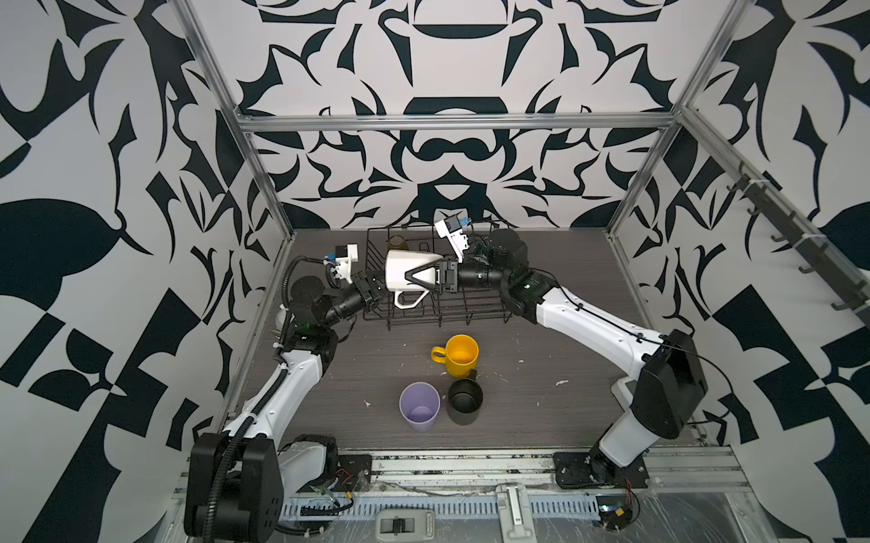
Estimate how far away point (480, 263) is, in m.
0.66
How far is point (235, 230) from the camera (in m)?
0.97
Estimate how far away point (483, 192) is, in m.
1.16
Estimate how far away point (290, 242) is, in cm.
123.9
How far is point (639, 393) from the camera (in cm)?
46.9
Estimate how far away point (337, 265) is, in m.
0.72
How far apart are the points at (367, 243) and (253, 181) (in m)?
0.41
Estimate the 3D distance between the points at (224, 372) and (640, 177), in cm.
135.0
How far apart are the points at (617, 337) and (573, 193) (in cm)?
77.3
